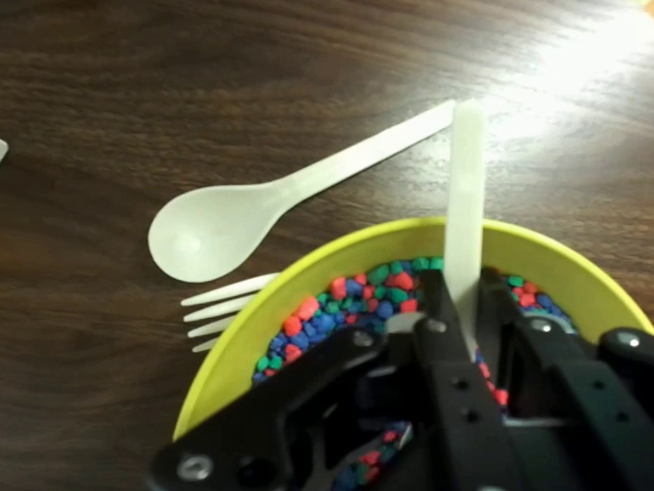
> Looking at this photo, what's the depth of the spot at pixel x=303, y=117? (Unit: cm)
It's about 23.1 cm away.
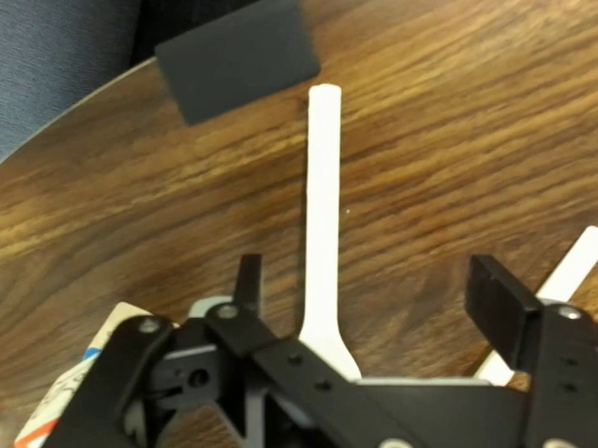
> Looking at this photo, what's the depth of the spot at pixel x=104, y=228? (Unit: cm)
It's about 17.6 cm away.
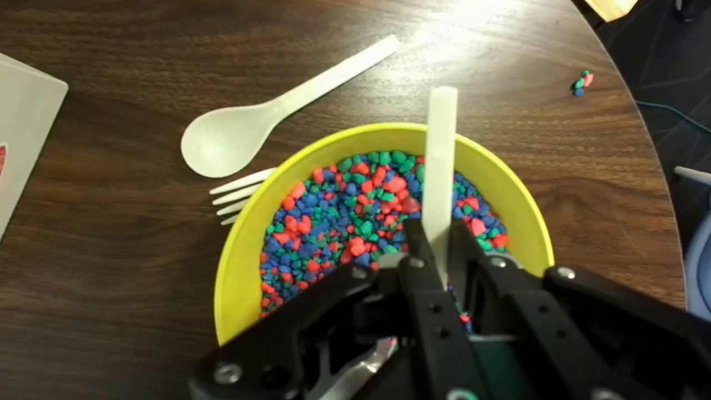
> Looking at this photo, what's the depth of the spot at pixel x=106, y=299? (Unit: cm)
It's about 24.2 cm away.
